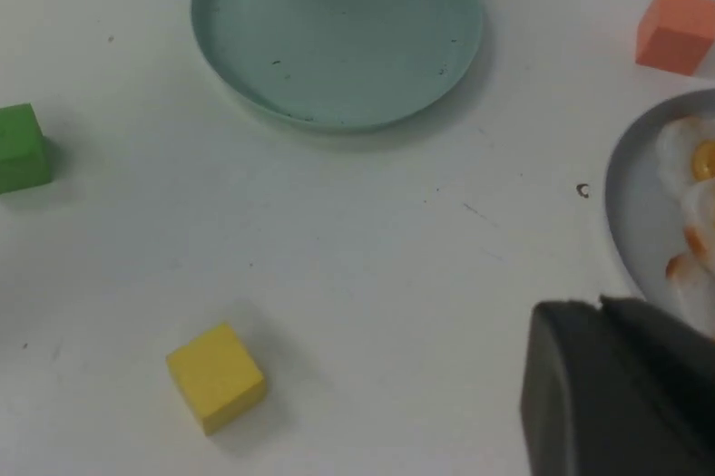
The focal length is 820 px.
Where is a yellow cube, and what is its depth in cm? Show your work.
Position in the image: (216, 375)
Edges: (193, 339), (241, 414)
Size in pixels = √((241 − 193)² + (414 − 339)²) = 89 px
Real size ≈ 4.4 cm
Distance from the camera = focal length × real size ÷ size in pixels = 820 × 4.4 ÷ 89 = 40.5 cm
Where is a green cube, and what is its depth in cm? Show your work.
Position in the image: (8, 147)
Edges: (1, 107), (18, 190)
Size in pixels = √((18 − 1)² + (190 − 107)²) = 85 px
Real size ≈ 4.8 cm
Distance from the camera = focal length × real size ÷ size in pixels = 820 × 4.8 ÷ 85 = 46.3 cm
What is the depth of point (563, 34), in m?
0.55
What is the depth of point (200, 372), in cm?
39.1
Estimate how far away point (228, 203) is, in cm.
47.7
